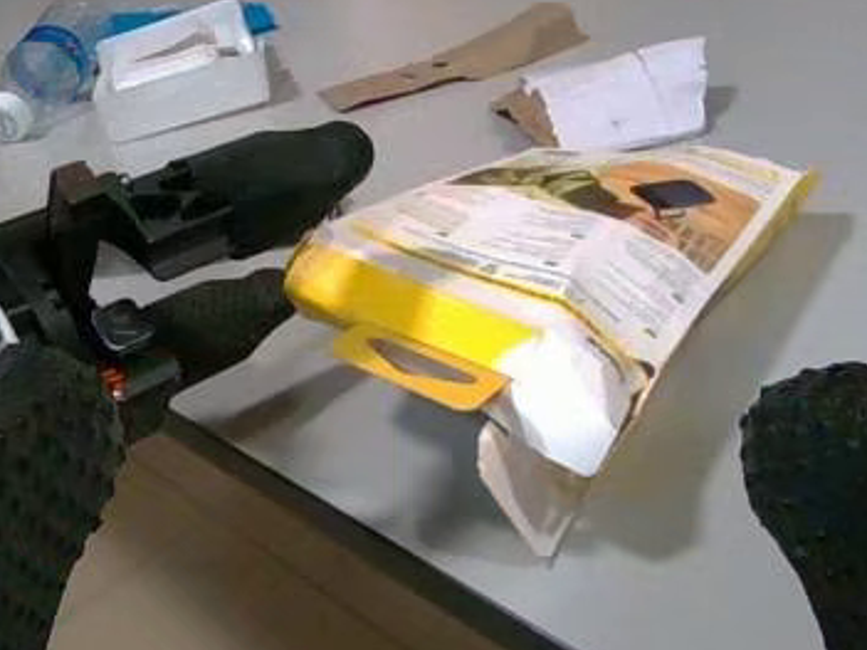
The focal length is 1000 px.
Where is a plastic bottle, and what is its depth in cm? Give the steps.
Position in the image: (45, 72)
Endpoints: (18, 44), (81, 101)
Size in pixels = sqrt((81 - 18)^2 + (101 - 44)^2) = 85 px
True size ≈ 5.5 cm
Depth = focal length * true size / size in pixels = 1000 * 5.5 / 85 = 64.7 cm
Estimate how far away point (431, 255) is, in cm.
28.9
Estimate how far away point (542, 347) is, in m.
0.25
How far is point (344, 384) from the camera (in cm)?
33.6
